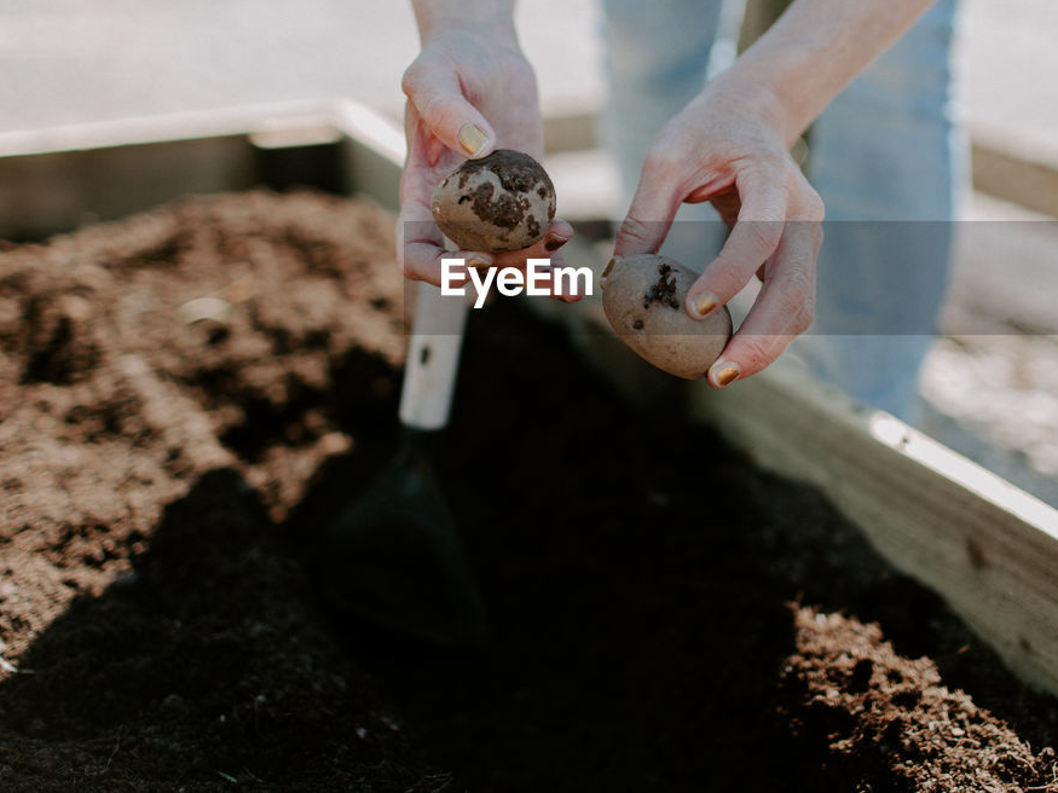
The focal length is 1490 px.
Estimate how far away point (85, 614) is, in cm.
87.6
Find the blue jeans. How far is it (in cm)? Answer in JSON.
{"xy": [849, 143], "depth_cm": 112.6}
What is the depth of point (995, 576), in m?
0.857
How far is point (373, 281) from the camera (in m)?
1.348
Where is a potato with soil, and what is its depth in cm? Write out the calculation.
Location: (663, 314)
Endpoints: (612, 264), (711, 364)
Size in the image = sqrt((711 - 612)^2 + (364 - 264)^2) = 141 px
Actual size ≈ 7.4 cm
Distance from the camera = focal length * actual size / size in the image = 1490 * 7.4 / 141 = 78.2 cm
